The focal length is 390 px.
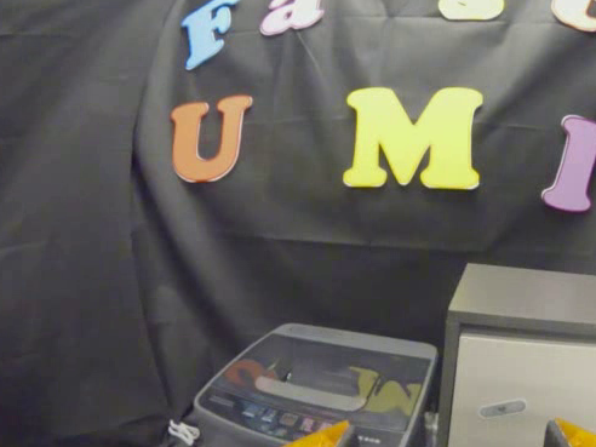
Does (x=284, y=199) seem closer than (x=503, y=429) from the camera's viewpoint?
No

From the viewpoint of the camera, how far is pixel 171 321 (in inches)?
53.57

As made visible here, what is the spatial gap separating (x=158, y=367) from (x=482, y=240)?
1.263 meters

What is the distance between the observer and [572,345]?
0.328 metres

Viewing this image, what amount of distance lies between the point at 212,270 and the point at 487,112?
997 millimetres

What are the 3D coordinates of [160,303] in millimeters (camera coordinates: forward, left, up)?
(1365, 536, -301)

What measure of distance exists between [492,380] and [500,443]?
0.401 feet

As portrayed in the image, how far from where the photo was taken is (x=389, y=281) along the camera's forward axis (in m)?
1.036

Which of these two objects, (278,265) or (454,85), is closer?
(454,85)

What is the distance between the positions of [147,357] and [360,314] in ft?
2.780

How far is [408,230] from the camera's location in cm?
100.1

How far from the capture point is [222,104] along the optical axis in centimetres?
124.5

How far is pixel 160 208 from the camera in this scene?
1.323 metres

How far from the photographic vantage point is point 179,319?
1361 millimetres

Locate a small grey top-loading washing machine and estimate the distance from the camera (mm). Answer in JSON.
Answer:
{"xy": [321, 416], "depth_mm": 585}

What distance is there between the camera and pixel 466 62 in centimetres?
91.2

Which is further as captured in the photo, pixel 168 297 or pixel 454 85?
pixel 168 297

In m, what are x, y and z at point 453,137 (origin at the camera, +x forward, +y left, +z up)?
(0.929, -0.380, 0.263)
